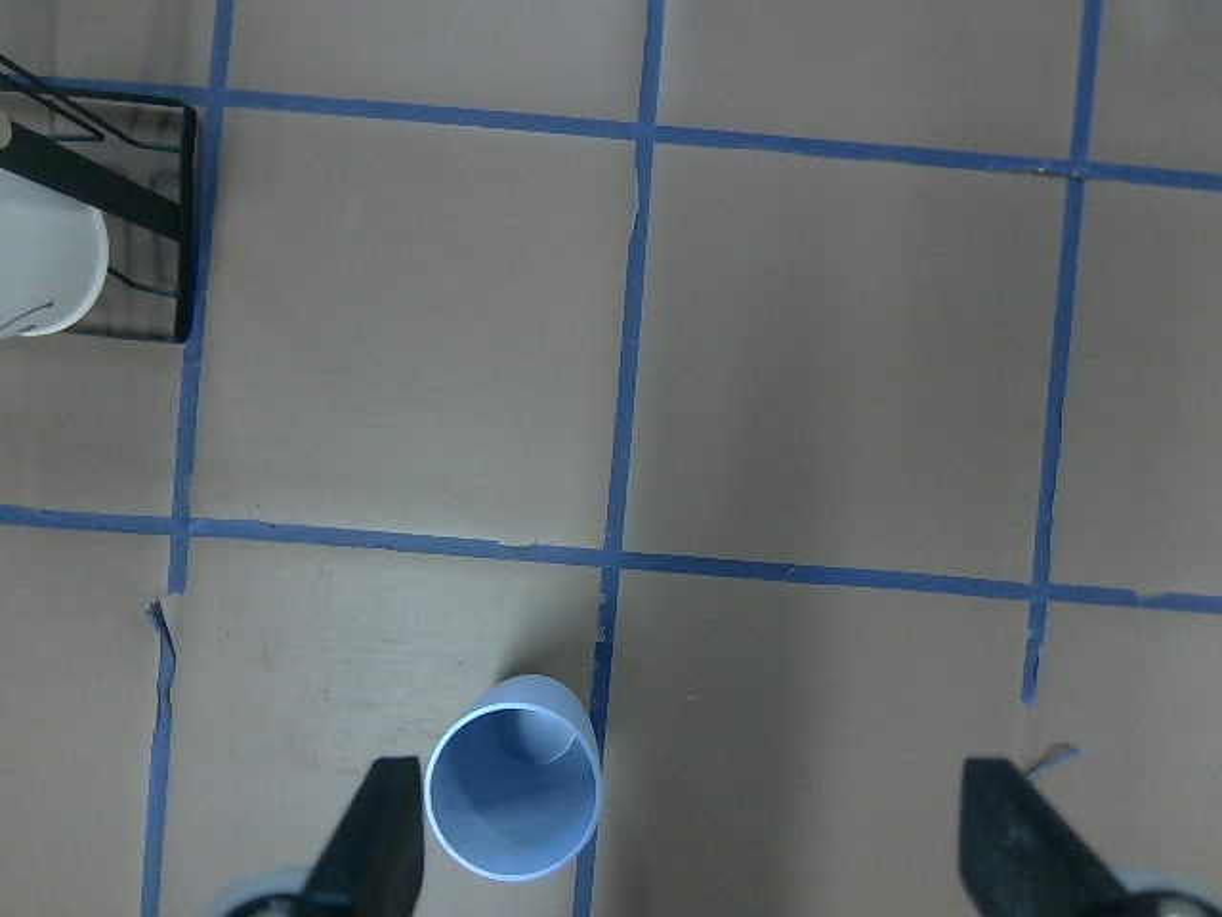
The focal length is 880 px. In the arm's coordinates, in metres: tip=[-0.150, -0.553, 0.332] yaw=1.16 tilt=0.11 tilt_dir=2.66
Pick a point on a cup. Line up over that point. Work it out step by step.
Cup: at (516, 772)
Where the gripper would land: (634, 566)
Error right in the picture ~ -0.066 m
Error up in the picture ~ -0.111 m
Picture right, in the arm's axes = (cos(yaw), sin(yaw)) = (cos(1.16), sin(1.16)) = (0.399, 0.917)
Picture up, in the arm's axes = (-sin(yaw), cos(yaw)) = (-0.917, 0.399)
Move = error right * picture right + error up * picture up = -0.066 * (0.399, 0.917) + (-0.111) * (-0.917, 0.399) = (0.075, -0.105) m
New position = tip + move = (-0.150, -0.553) + (0.075, -0.105) = (-0.075, -0.658) m
Length of the move = sqrt(0.075**2 + (-0.105)**2) = 0.129 m
Lined up to begin with (within 0.02 m)? 0.129 >= 0.02, so no
